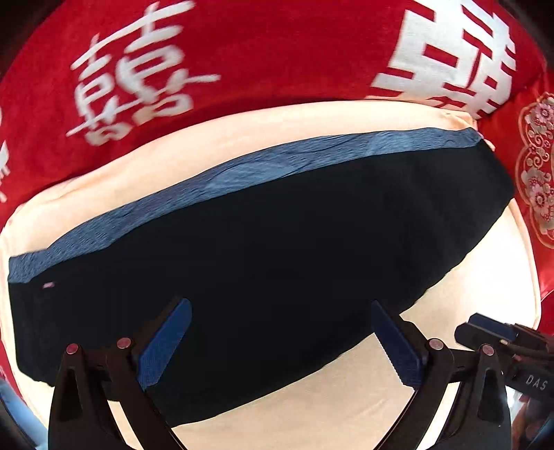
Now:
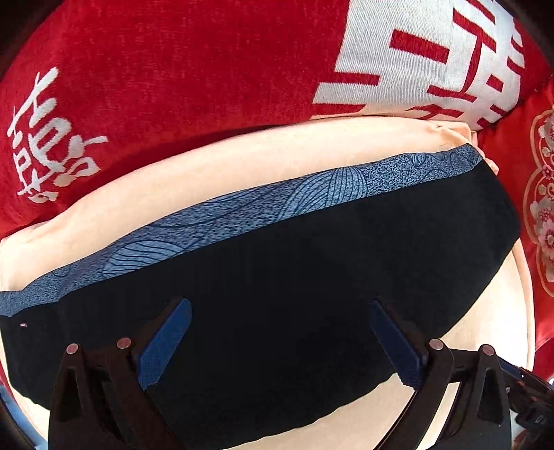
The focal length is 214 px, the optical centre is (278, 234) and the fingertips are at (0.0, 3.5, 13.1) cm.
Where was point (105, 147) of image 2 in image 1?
[210, 86]
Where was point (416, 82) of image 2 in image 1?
[436, 79]
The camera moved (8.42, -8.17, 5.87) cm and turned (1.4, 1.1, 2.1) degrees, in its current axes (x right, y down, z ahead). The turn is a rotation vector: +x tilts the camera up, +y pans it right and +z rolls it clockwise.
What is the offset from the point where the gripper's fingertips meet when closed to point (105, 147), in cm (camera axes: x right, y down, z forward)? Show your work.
Same point in image 1: (210, 86)
Lens distortion: too large to triangulate
Depth by eye ≈ 14.1 cm
Right of the camera ≈ -16.5 cm
Down from the camera ≈ -8.4 cm
From the fingertips = (right, down, depth) - fingertips = (-16.5, -8.4, 14.1) - (0.0, 3.5, 13.1) = (-16.5, -11.9, 1.0) cm
Between the fingers? no
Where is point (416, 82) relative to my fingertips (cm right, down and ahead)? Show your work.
Same point in image 1: (436, 79)
Lens distortion: too large to triangulate
Depth by eye ≈ 13.9 cm
Right of the camera ≈ 14.0 cm
Down from the camera ≈ -15.4 cm
From the fingertips = (right, down, depth) - fingertips = (14.0, -15.4, 13.9) - (0.0, 3.5, 13.1) = (14.0, -18.9, 0.8) cm
Between the fingers? no
